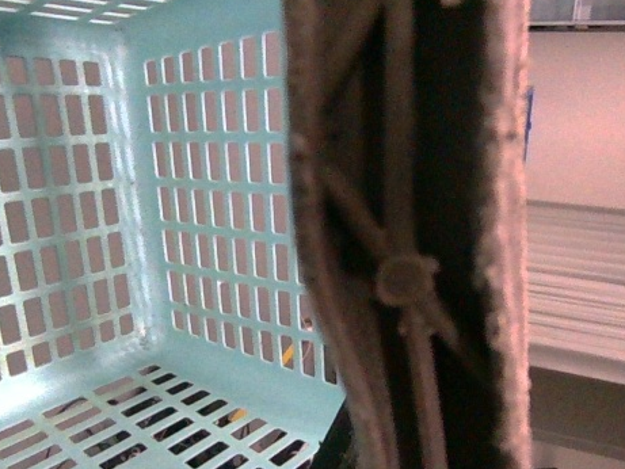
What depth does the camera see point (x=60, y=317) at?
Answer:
32.0 centimeters.
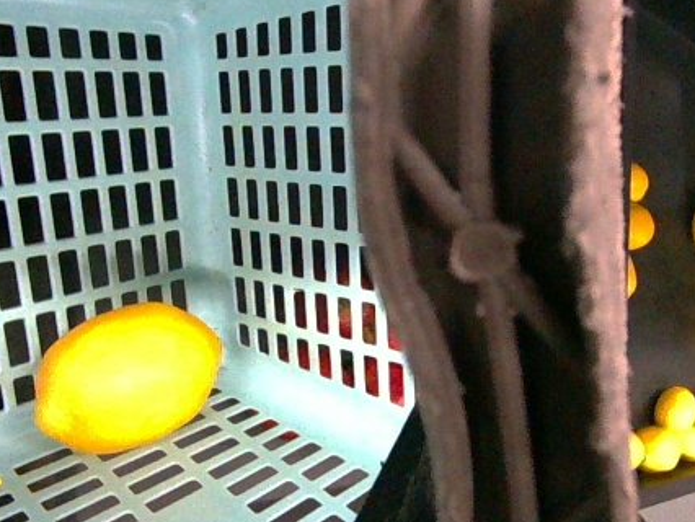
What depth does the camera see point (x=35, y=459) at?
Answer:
31.1 centimeters.
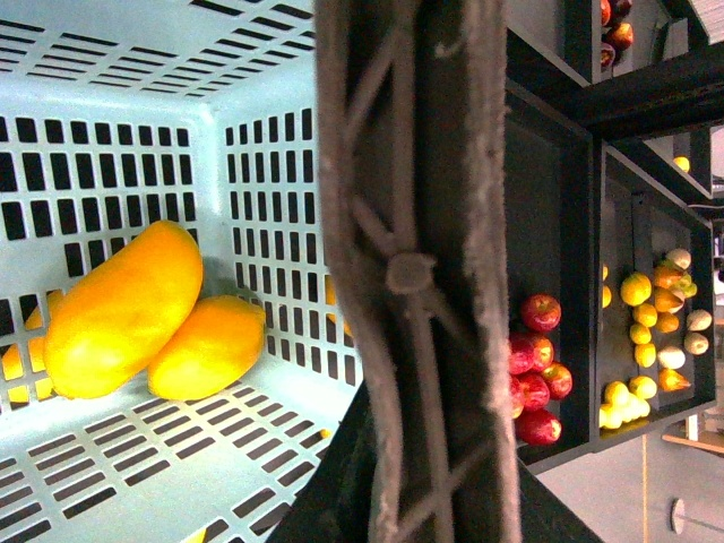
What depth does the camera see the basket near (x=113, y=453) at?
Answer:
25.5 centimeters.
